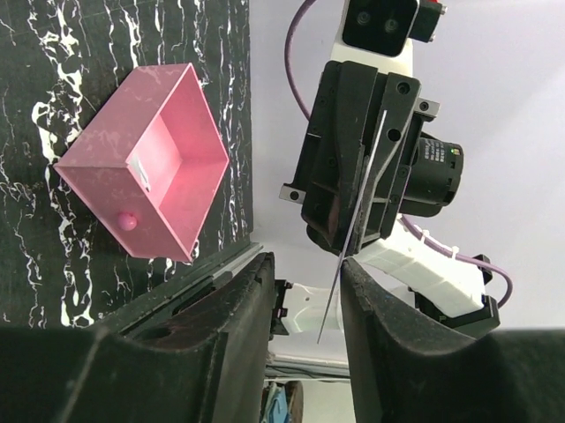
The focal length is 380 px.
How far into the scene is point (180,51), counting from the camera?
55.0 centimetres
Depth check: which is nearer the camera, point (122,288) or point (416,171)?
Point (416,171)
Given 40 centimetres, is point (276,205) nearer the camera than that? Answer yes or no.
No
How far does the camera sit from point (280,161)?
86.2 centimetres
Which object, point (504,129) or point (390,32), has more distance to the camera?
Point (504,129)
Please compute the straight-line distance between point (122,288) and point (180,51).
33.3 centimetres
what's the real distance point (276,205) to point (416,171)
58.6 centimetres
